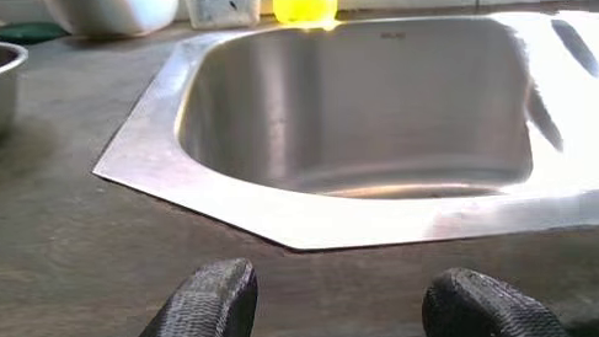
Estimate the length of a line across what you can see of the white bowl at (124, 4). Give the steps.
True size ≈ 12.0 cm
Endpoints: (48, 9), (177, 1)
Size in pixels = sqrt((177 - 48)^2 + (9 - 1)^2) = 129 px
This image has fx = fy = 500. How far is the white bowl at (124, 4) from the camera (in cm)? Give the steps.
Distance = focal length * true size / size in pixels = 500 * 12.0 / 129 = 46.5 cm
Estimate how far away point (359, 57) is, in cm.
55.6
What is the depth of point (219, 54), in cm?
44.4
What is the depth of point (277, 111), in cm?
52.9
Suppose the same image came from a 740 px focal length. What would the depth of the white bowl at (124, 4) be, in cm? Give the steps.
Distance = focal length * true size / size in pixels = 740 * 12.0 / 129 = 68.8 cm
